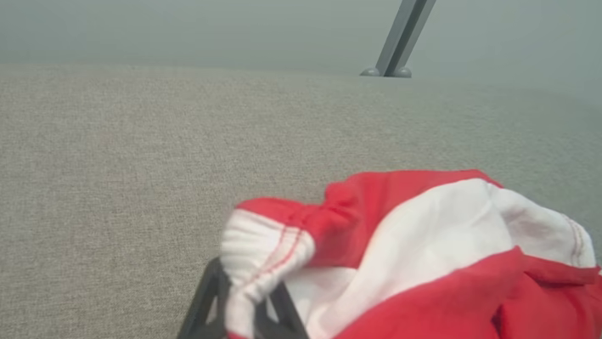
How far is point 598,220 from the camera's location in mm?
340

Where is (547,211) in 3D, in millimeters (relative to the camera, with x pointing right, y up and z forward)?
(134, -23, 242)

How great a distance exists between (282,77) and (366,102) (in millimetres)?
81

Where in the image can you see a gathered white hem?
(262, 246)

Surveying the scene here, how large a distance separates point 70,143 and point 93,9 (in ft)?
1.36

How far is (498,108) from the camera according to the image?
47.8 cm

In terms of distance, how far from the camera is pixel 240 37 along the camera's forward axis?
27.19 inches

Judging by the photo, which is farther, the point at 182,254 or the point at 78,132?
the point at 78,132

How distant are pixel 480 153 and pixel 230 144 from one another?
212 mm

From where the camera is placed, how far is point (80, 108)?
29.0 cm

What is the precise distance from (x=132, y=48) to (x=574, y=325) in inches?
24.88

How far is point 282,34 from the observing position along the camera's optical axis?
2.337 ft

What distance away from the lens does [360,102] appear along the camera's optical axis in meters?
0.40

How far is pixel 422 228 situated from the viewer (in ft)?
0.54

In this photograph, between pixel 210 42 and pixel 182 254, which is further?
pixel 210 42

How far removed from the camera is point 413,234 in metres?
0.16

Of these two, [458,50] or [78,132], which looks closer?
[78,132]

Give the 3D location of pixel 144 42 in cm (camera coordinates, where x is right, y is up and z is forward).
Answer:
(-23.6, 19.1, 63.9)
